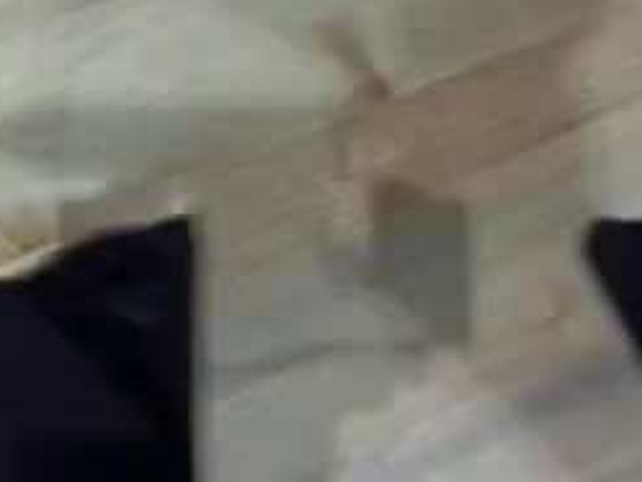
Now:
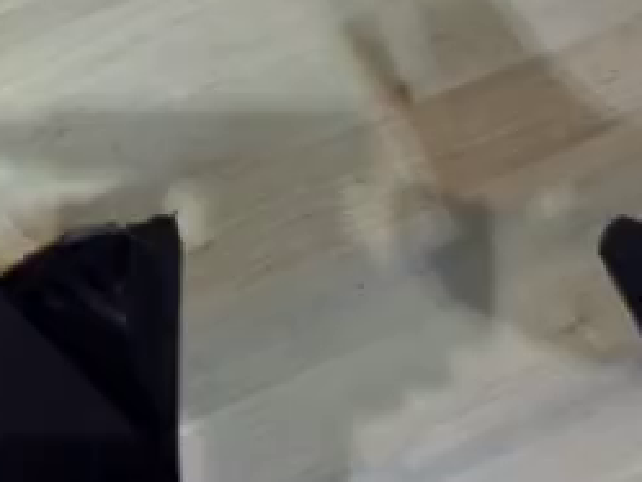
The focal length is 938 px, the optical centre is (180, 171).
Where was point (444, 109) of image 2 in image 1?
[421, 105]
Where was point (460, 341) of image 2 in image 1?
[441, 337]
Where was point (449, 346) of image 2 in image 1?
[431, 343]
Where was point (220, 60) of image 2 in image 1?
[197, 58]
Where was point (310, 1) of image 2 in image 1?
out of view
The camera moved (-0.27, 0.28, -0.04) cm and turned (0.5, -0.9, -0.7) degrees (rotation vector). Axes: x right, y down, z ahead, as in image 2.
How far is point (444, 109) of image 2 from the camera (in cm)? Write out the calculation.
Same point in image 1: (421, 105)
Lens distortion: small
With the camera's turn undone = (421, 105) rotated by (-0.5, 0.9, 0.7) degrees = (437, 116)
Parallax in x = 437 - 444 = -7 px, too small to triangulate
Depth ≈ 42.5 cm
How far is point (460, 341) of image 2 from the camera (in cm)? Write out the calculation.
Same point in image 1: (441, 337)
Lens distortion: small
With the camera's turn undone = (441, 337) rotated by (-0.5, 0.9, 0.7) degrees = (455, 350)
Parallax in y = 350 - 341 = 9 px, too small to triangulate
Depth ≈ 41.9 cm
